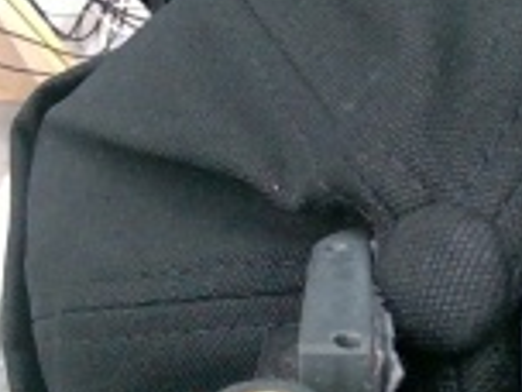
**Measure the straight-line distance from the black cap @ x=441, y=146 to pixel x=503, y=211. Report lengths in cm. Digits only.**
1.4

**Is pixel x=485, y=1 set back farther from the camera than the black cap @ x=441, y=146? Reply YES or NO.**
YES

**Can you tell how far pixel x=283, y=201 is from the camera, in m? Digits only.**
0.106

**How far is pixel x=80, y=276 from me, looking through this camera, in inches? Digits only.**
5.0

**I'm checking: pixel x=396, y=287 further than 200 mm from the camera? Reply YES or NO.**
NO

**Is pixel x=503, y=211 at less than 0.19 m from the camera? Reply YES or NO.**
YES

